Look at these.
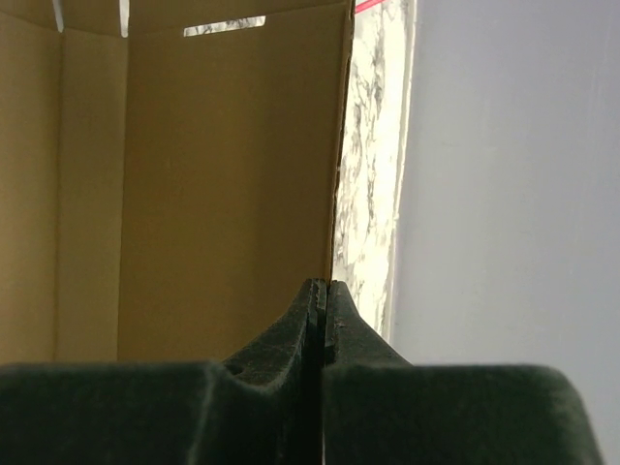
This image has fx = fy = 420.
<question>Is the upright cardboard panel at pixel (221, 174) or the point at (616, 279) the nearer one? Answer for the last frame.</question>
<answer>The upright cardboard panel at pixel (221, 174) is nearer the lens.</answer>
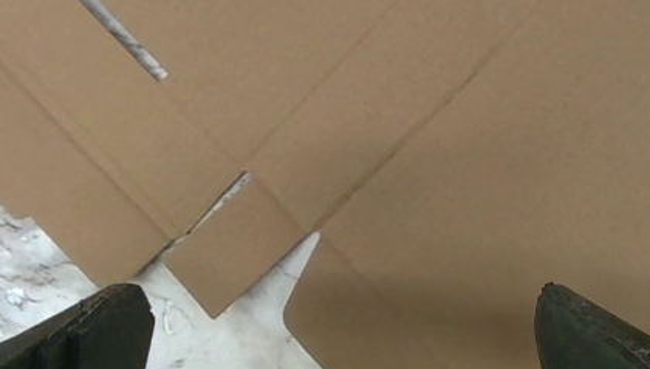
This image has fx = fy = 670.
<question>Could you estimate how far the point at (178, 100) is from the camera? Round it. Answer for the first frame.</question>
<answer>I'd estimate 21 centimetres.</answer>
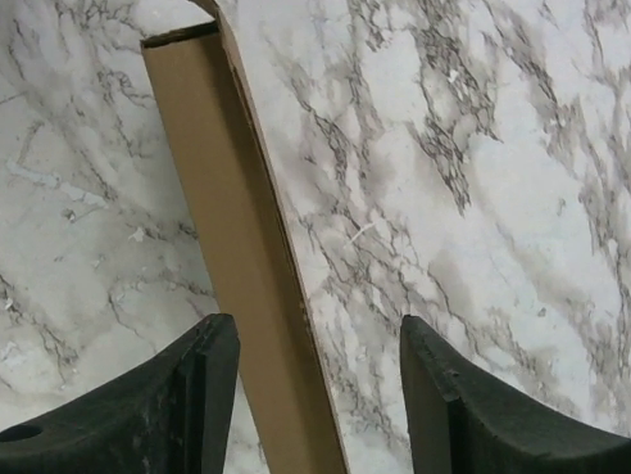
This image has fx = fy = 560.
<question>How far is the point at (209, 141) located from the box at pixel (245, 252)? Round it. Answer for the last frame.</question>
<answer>Roughly 4 centimetres.</answer>
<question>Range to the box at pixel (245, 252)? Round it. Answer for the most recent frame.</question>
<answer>Roughly 21 centimetres from the viewpoint.</answer>
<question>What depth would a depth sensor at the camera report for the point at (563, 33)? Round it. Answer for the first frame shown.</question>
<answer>Its depth is about 48 centimetres.</answer>
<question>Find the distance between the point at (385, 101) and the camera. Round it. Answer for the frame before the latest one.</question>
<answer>21 centimetres, roughly.</answer>
